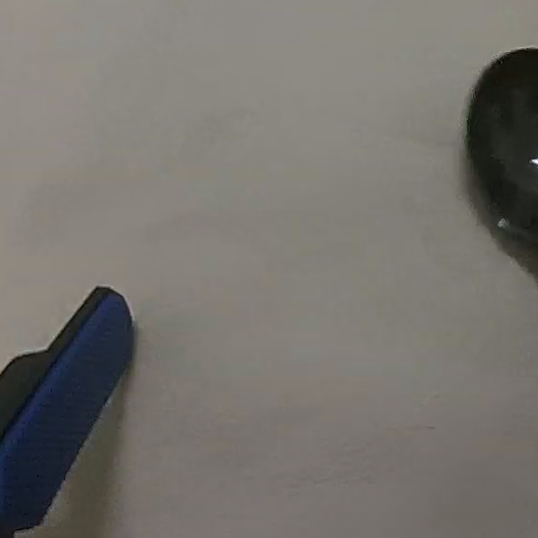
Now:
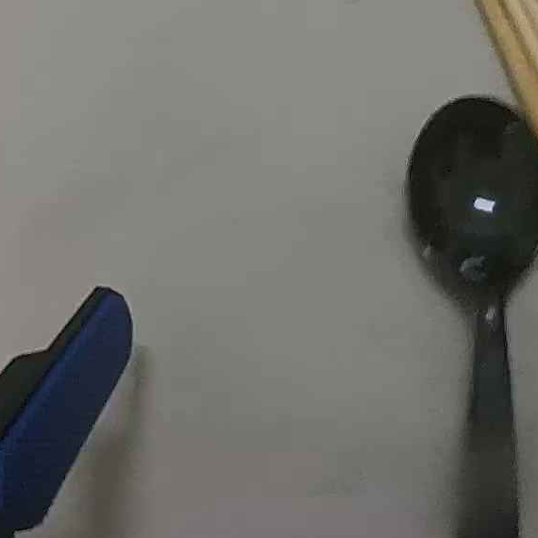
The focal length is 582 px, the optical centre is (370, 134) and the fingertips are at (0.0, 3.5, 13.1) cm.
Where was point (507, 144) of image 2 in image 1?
out of view
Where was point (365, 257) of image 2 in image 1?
[407, 223]
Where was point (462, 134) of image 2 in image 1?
[519, 89]
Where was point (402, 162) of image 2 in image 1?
[456, 116]
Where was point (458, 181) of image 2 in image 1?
[516, 137]
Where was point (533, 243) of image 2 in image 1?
out of view
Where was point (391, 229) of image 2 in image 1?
[444, 188]
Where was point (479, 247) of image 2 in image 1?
out of view
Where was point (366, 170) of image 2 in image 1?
[409, 131]
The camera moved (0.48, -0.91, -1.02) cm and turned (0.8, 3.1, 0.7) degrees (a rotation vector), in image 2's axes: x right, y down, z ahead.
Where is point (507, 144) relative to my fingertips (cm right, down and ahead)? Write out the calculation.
Match in image 1: out of view, so can't triangulate
Estimated depth ~ 13.5 cm
Right of the camera = (x - centre x) * depth / focal length = (507 - 370) * 13.5 / 582 = 3.2 cm
Down from the camera = (y - centre y) * depth / focal length = (144 - 134) * 13.5 / 582 = 0.2 cm
Offset = (right, down, depth) - fingertips = (3.2, 0.2, 13.5) - (0.0, 3.5, 13.1) = (3.2, -3.3, 0.4) cm
Between the fingers? no
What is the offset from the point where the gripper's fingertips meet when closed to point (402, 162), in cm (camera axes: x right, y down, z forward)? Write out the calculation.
Match in image 1: (456, 116)
Lens distortion: small
Without the rotation = (456, 116) rotated by (-0.8, -3.1, -0.7) degrees = (424, 123)
Disparity in y = 123 - 162 = -39 px
Pixels from centre = 123 - 134 = -11 px
Depth = (focal length * move down - pixels from centre * move ahead) / disparity = (582 * (-0.91) - (-11) * (-1.02)) / (-39) = (-529.62 - 11.22) / (-39) = -540.84 / (-39) = 13.9 cm
Right of the camera = (x - centre x) * depth / focal length = (402 - 370) * 13.9 / 582 = 0.8 cm
Down from the camera = (y - centre y) * depth / focal length = (162 - 134) * 13.9 / 582 = 0.7 cm
Offset = (right, down, depth) - fingertips = (0.8, 0.7, 13.9) - (0.0, 3.5, 13.1) = (0.8, -2.8, 0.8) cm
Between the fingers? no
